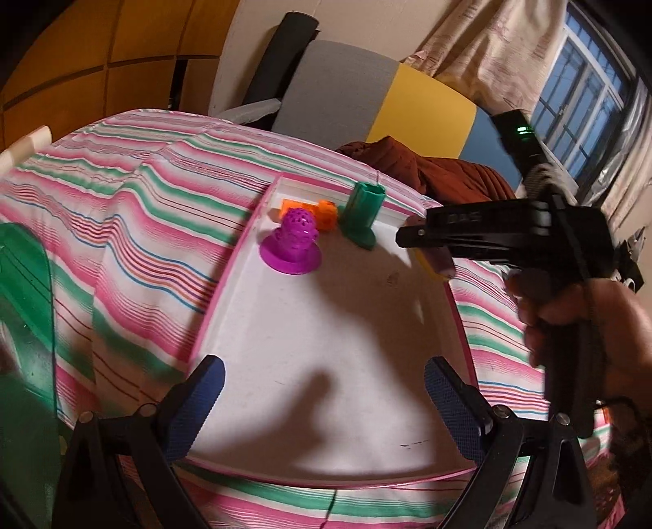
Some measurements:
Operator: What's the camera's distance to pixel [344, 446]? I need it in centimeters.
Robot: 13.0 cm
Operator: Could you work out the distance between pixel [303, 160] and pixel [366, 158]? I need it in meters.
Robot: 0.175 m
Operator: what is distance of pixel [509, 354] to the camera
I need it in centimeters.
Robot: 24.2 cm
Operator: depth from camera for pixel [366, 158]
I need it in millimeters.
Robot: 488 mm
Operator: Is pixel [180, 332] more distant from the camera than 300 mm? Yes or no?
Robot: no
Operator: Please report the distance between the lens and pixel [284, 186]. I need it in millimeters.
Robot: 288 mm
